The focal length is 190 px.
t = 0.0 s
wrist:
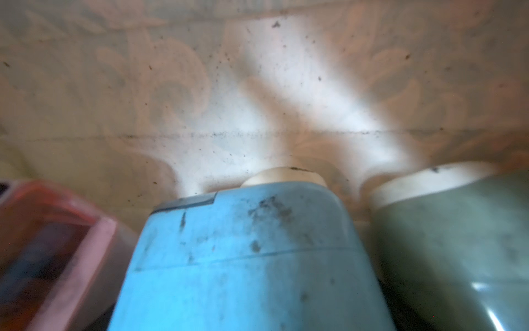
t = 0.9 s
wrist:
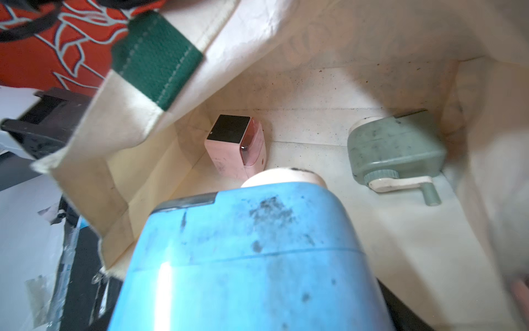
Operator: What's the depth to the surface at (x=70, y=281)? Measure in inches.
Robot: approx. 9.3 inches
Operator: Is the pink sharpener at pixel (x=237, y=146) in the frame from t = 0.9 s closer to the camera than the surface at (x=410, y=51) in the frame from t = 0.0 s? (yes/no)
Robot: no
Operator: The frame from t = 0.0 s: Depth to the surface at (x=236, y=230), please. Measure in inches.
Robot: approx. 2.5 inches
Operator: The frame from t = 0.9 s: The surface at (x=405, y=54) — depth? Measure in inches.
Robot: approx. 7.2 inches
